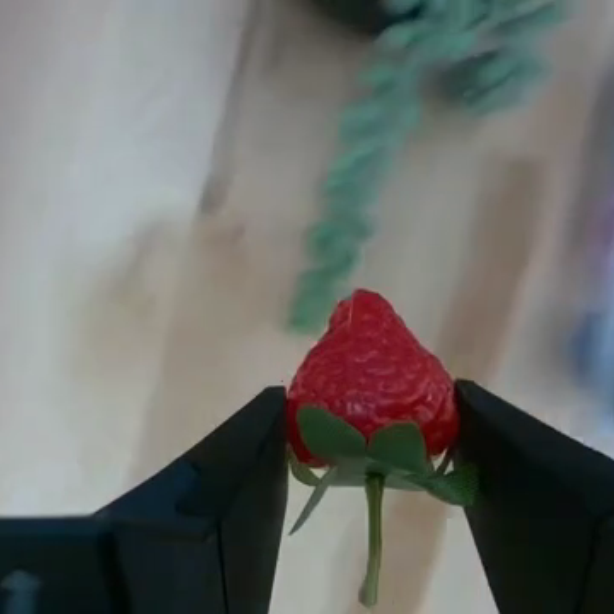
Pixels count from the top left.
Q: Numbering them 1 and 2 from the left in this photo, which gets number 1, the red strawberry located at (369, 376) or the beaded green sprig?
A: The red strawberry.
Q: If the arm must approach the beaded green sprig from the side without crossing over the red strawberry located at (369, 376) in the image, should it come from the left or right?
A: Right.
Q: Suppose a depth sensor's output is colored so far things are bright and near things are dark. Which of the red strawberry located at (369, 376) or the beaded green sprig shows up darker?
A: The red strawberry.
